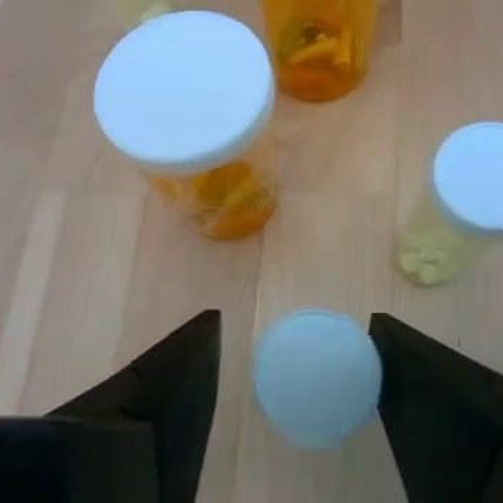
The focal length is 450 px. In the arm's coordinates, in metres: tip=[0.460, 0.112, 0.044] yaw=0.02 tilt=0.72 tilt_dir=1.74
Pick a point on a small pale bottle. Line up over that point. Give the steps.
Small pale bottle: at (317, 377)
Going straight down, the gripper lands at: (297, 334)
Offset right in the image ≈ 0.005 m
Offset up in the image ≈ -0.012 m
Image right, in the arm's axes = (cos(yaw), sin(yaw)) = (cos(0.02), sin(0.02)) = (1.000, 0.020)
Image up, in the arm's axes = (-sin(yaw), cos(yaw)) = (-0.020, 1.000)
Move = offset right · image right + offset up · image up = 0.005 · (1.000, 0.020) + (-0.012) · (-0.020, 1.000) = (0.005, -0.012) m
Target = tip + move = (0.460, 0.112) + (0.005, -0.012) = (0.465, 0.100) m
Length of the move = √(0.005² + (-0.012)²) = 0.013 m
Lined up before moving (within 0.02 m)? 0.013 < 0.02, so yes
